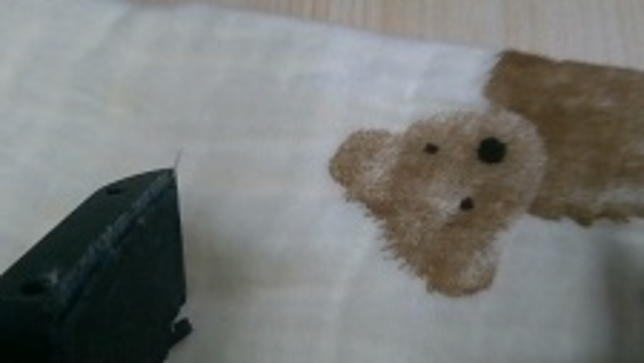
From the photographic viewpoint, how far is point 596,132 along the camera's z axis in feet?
0.328

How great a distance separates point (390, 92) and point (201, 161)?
39 mm

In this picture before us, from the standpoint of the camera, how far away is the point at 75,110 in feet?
0.425

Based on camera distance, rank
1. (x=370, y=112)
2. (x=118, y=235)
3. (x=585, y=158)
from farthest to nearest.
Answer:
(x=370, y=112) → (x=585, y=158) → (x=118, y=235)

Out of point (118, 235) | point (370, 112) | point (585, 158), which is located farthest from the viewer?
point (370, 112)

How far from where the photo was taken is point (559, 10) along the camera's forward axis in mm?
136

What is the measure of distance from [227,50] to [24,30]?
1.72 inches

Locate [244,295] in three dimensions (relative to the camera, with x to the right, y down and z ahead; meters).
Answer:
(-0.013, 0.019, 0.106)

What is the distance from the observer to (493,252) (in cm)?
11.0

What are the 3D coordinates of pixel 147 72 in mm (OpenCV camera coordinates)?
(-36, -23, 132)

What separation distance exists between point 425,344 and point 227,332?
0.111 ft

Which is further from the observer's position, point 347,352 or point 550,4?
point 550,4

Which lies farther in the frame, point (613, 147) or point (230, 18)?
point (230, 18)

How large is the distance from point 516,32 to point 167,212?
0.288 feet

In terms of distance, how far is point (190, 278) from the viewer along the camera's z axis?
0.102 metres

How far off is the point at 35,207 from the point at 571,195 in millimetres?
88

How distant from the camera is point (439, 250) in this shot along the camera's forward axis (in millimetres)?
110

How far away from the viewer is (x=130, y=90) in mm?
131

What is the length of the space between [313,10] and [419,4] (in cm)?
2.4

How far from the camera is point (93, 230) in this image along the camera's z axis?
0.244 feet

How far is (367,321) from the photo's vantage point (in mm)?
106

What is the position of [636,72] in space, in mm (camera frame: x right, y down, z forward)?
(56, -19, 107)

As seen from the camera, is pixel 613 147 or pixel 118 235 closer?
pixel 118 235
